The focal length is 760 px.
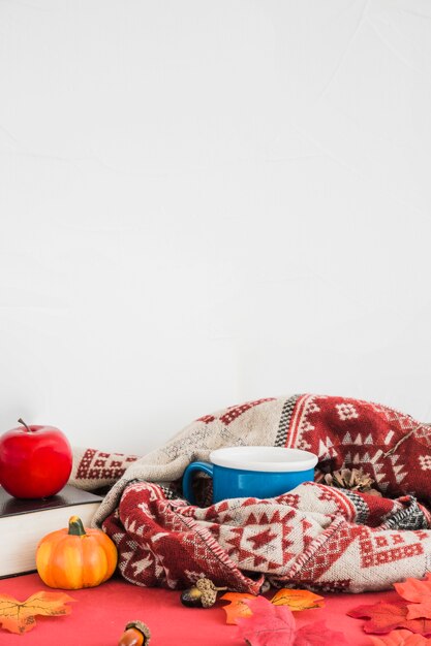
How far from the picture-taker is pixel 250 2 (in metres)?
1.35

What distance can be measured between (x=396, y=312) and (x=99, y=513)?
30.5 inches

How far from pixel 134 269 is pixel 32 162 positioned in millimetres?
234

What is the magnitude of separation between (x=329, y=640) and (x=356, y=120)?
1.03 meters

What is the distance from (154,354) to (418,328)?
0.53 m

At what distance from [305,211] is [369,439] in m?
0.54

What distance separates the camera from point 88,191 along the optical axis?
121 cm

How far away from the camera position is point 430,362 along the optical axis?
147cm

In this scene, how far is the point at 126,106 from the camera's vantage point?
4.06 ft

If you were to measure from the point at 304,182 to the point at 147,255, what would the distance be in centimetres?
34

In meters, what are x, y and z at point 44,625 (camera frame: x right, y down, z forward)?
(-0.16, 0.28, 0.71)

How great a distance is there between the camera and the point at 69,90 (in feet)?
3.88

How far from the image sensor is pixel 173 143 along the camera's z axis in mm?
1286

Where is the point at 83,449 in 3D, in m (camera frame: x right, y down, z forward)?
(-0.19, 0.18, 1.08)

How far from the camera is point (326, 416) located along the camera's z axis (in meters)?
1.03

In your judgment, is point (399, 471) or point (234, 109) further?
point (234, 109)

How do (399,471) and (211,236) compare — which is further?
(211,236)

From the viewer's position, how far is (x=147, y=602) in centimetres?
78

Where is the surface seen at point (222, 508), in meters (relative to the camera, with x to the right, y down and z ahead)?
(0.01, 0.20, 0.84)

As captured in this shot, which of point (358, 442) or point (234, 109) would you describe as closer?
point (358, 442)

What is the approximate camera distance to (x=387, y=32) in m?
1.44
